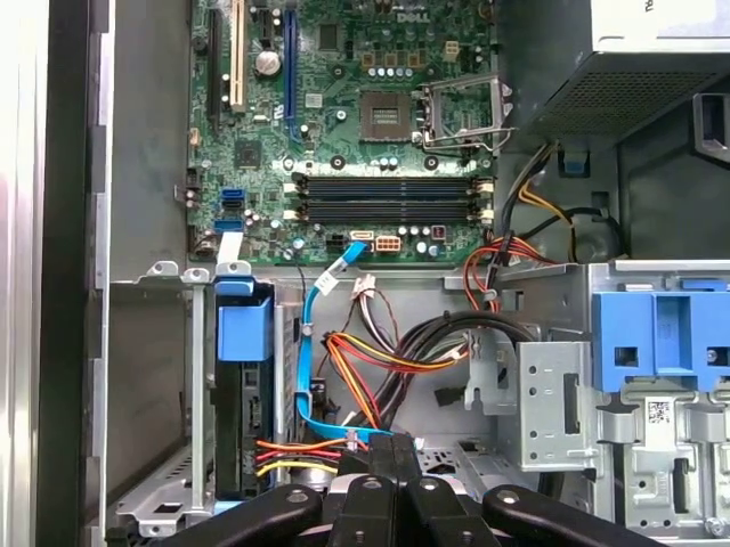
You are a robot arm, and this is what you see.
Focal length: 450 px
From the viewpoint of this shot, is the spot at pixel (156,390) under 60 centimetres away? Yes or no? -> yes
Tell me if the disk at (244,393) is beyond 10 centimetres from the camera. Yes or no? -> yes
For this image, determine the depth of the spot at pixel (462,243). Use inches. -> 14.3 inches
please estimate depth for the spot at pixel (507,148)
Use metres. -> 0.368 metres
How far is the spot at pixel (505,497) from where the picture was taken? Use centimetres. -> 10.5 centimetres
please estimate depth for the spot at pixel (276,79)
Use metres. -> 0.367 metres
